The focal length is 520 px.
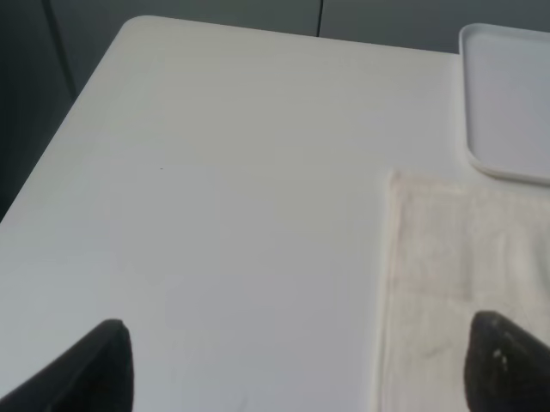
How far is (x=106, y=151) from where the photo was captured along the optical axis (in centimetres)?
50.2

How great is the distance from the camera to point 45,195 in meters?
0.463

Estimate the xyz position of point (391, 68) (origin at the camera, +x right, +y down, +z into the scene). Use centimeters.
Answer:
(13.7, -15.8, 61.5)

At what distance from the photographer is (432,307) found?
16.22 inches

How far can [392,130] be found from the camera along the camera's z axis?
546 mm

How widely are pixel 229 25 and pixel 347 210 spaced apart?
0.382 m

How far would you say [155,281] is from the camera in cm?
41.2

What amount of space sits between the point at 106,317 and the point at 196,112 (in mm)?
241

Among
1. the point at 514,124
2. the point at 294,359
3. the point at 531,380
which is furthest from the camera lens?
the point at 514,124

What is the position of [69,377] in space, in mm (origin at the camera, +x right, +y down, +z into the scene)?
(-32, 27, 82)

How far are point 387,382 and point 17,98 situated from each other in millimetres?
721

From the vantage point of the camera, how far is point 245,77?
1.932 ft

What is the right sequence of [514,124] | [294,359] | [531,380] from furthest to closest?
[514,124] → [294,359] → [531,380]

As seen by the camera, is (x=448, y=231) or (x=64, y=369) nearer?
(x=64, y=369)

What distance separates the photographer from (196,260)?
427mm

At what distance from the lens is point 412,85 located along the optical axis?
23.45 inches

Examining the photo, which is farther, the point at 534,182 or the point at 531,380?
the point at 534,182

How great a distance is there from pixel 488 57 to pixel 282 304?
0.430 metres

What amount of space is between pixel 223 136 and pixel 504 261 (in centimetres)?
28.3

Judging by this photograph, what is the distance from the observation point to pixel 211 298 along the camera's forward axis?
0.406m

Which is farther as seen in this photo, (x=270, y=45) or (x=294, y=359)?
(x=270, y=45)

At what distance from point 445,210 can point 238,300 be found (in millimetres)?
209

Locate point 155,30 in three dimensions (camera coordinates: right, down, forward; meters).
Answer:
(-0.143, -0.210, 0.638)
